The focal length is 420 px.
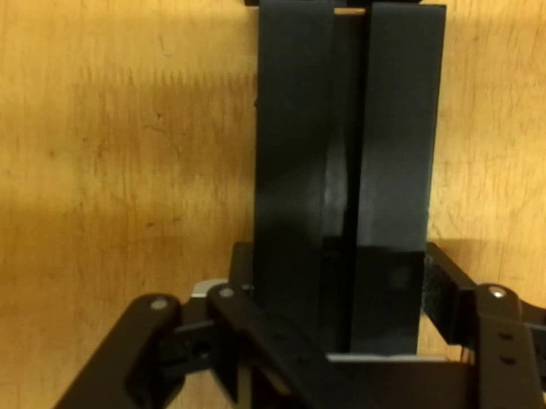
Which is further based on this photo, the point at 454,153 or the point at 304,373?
the point at 454,153

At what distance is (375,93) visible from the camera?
0.467ft

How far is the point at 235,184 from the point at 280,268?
1.58 inches

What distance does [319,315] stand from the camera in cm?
16.1

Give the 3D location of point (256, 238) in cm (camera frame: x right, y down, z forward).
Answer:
(-0.6, 1.2, 14.5)

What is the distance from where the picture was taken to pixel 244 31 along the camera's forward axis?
0.522 feet

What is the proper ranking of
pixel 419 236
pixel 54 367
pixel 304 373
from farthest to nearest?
pixel 54 367 > pixel 419 236 > pixel 304 373

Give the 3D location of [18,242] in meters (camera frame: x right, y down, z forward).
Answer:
(-0.105, 0.016, 0.168)

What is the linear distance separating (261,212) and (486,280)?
0.331 feet

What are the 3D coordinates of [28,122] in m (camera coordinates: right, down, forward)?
(-0.097, -0.033, 0.162)

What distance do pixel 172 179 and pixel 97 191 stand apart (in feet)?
0.101

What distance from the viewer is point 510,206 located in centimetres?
17.1

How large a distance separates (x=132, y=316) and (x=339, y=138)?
9.2cm

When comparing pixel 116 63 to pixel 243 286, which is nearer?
pixel 243 286

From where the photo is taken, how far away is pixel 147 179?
166mm

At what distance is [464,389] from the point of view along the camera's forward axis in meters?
0.088

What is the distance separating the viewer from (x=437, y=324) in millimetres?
144

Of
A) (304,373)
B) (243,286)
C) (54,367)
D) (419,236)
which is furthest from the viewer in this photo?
(54,367)

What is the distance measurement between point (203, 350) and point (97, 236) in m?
0.080

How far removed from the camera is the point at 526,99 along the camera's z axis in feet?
0.541

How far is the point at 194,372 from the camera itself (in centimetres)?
11.6
